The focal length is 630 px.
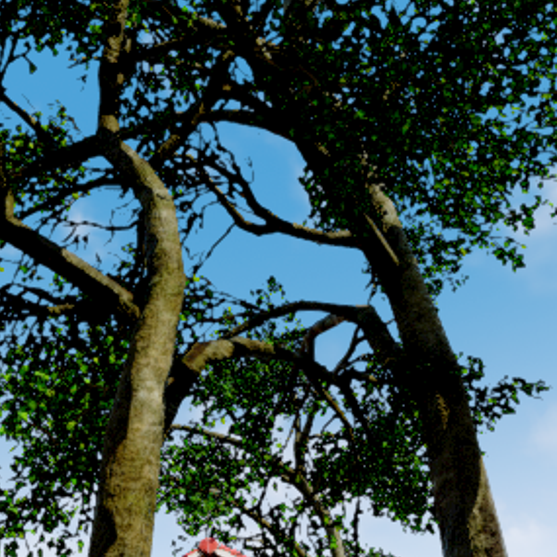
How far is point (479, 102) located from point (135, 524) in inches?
217

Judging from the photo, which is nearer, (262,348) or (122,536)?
(122,536)

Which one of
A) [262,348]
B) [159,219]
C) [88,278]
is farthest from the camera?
[262,348]

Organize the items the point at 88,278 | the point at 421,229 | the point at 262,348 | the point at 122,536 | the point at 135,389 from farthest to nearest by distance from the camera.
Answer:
the point at 421,229 → the point at 262,348 → the point at 88,278 → the point at 135,389 → the point at 122,536

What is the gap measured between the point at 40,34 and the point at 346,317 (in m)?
8.14

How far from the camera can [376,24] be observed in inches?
271

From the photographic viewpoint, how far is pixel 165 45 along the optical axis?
25.4ft

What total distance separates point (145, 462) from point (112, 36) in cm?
561

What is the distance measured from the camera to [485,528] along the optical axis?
8110 mm

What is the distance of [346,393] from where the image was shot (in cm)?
813

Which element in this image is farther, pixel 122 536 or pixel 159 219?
pixel 159 219

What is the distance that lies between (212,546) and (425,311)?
7.00 m

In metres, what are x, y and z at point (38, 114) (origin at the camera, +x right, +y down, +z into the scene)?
(-8.53, -5.66, 21.77)

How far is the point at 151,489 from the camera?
12.8 feet

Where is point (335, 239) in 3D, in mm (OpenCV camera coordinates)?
(1001, -666, 12016)

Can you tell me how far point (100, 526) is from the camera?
364 centimetres

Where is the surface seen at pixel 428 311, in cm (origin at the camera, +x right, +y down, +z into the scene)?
(239, 60, 1046)

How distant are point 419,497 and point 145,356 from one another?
6.26m

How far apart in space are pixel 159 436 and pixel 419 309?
694cm

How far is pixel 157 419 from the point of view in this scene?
14.0 ft

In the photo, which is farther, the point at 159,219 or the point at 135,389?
the point at 159,219

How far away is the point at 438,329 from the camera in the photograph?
33.6 ft

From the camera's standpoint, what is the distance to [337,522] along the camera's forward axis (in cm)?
828
